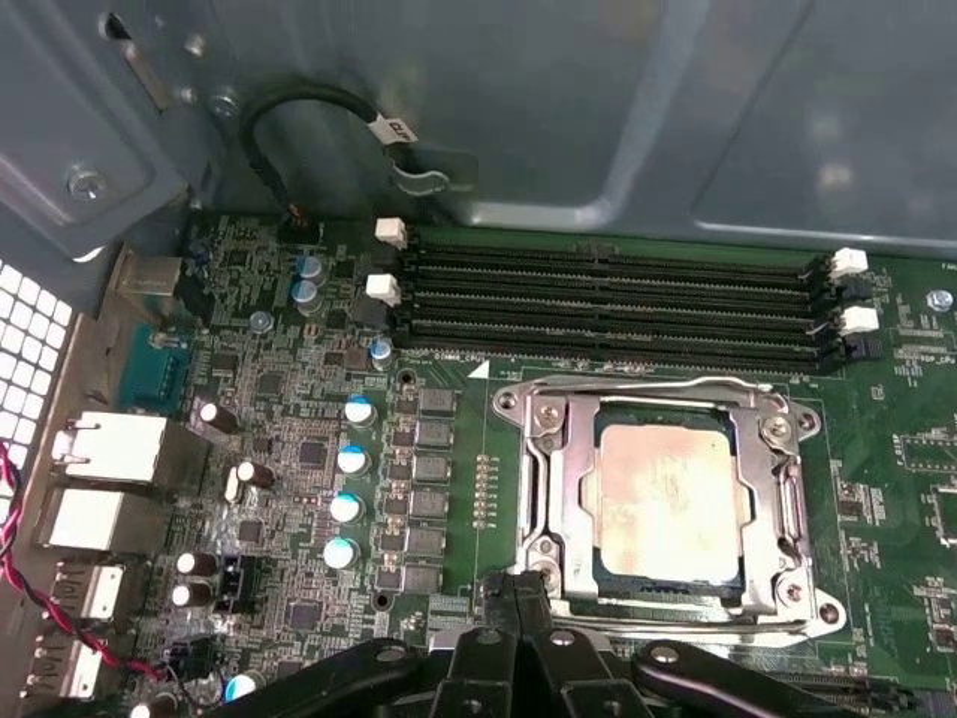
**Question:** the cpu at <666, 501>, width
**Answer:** I'd put it at 1.7 inches.

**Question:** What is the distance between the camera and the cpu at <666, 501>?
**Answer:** I'd say 6.6 inches.

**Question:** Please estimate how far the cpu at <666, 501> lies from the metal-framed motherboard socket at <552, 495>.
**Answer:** roughly 1.3 inches

